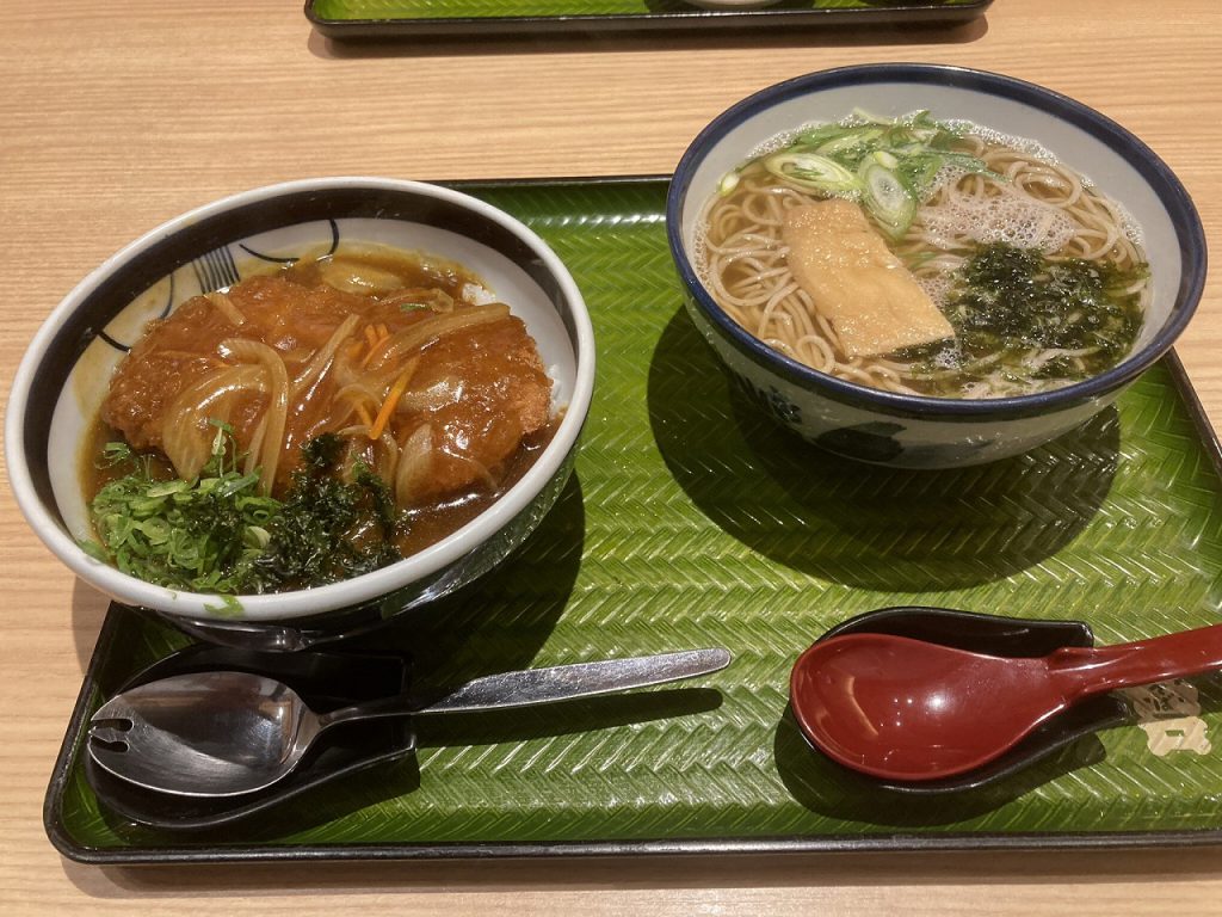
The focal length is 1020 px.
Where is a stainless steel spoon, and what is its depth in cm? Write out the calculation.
Pixel: (285, 727)
Edges: (90, 748), (724, 659)
Span in the image = √((724 − 90)² + (748 − 659)²) = 640 px
Physical span ≈ 17.6 cm
Distance from the camera = focal length × physical span ÷ span in the image = 1020 × 17.6 ÷ 640 = 28.1 cm
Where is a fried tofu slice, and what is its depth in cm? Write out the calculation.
Pixel: (858, 281)
Edges: (794, 208), (917, 344)
Span in the image = √((917 − 794)² + (344 − 208)²) = 183 px
Physical span ≈ 6.4 cm
Distance from the camera = focal length × physical span ÷ span in the image = 1020 × 6.4 ÷ 183 = 35.7 cm
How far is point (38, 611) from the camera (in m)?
0.331
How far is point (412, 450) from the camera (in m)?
0.299
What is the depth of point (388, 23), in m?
0.503
